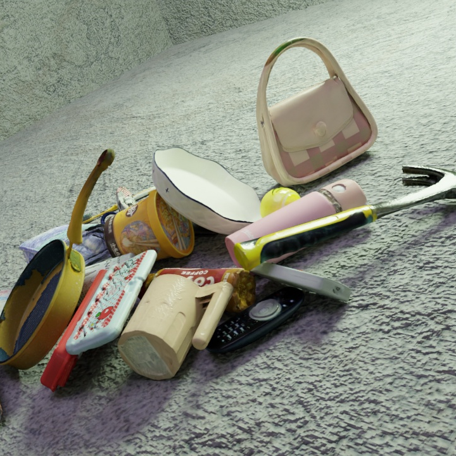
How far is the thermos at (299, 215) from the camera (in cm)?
80.8
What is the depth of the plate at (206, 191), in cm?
93.7
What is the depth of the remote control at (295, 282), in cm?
71.5
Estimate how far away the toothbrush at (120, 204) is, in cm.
128.4
